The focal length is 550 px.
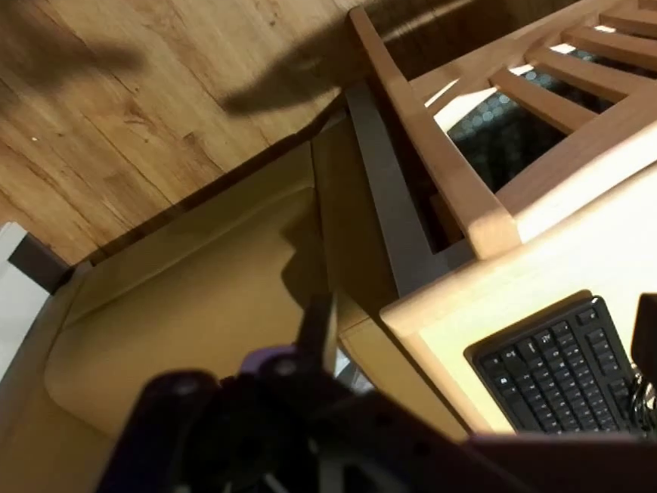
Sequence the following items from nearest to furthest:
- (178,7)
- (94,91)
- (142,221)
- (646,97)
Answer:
(646,97), (178,7), (94,91), (142,221)

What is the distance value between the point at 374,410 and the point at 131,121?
4.017 ft

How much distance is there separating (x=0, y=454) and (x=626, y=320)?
34.64 inches

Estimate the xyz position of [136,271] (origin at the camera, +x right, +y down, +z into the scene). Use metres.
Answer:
(-0.367, 0.049, 1.107)

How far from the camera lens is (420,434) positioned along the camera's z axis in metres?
0.09

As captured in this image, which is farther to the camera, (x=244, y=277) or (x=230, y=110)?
(x=230, y=110)

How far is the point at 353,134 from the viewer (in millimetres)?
1020

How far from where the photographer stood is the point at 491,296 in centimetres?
52.2

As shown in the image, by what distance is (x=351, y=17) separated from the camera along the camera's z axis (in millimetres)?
1099

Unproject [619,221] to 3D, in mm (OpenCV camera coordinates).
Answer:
(267, -23, 487)

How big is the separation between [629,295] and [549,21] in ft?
1.17

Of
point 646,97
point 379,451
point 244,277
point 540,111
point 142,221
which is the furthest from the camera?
point 142,221

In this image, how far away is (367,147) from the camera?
911 mm

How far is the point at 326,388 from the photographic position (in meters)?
0.11

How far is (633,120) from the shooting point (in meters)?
0.35

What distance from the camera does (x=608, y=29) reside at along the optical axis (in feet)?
1.86

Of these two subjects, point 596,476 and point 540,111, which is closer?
point 596,476

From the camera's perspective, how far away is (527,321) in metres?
0.53

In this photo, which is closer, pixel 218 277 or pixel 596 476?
pixel 596 476

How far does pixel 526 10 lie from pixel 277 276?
2.551 feet

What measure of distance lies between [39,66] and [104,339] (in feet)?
1.86

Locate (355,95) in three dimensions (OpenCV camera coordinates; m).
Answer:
(0.056, -0.305, 1.124)

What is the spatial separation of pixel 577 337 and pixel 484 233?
0.23 metres
